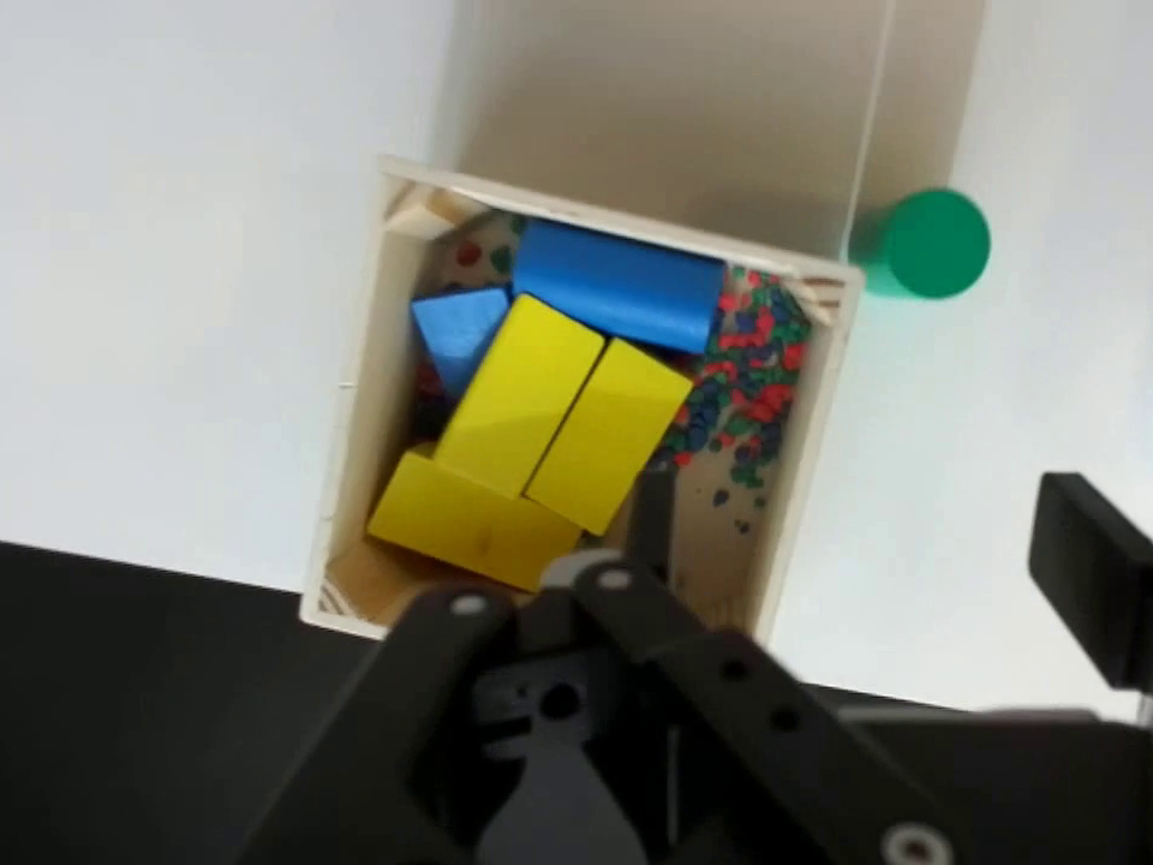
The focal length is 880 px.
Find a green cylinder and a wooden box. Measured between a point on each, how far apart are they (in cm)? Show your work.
Green cylinder: at (937, 244), depth: about 27.0 cm
Wooden box: at (799, 457), depth: about 26.6 cm
Offset in the image plane: about 7.8 cm
Depth offset = 27.0 - 26.6 = 0.4 cm
Distance = sqrt(offset in the image plane^2 + depth offset^2) = sqrt(7.8^2 + 0.4^2) = 7.8 cm
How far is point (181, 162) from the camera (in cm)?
28.8
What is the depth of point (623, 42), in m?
0.278
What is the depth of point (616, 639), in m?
0.108
